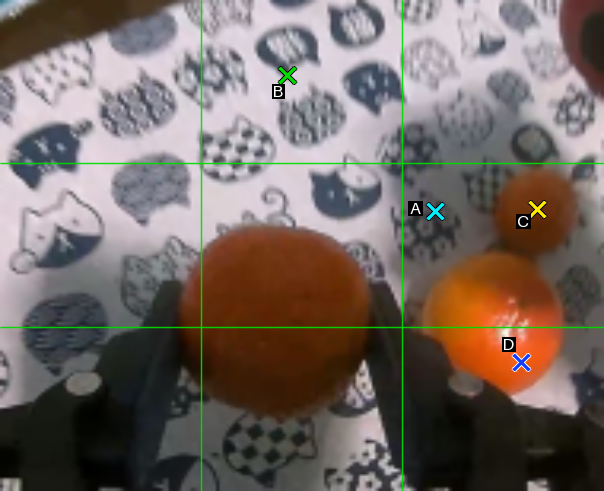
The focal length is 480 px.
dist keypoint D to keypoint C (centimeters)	8.6
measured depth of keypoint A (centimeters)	25.6
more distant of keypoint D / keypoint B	keypoint B
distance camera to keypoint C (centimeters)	22.5
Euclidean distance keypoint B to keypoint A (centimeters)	11.5
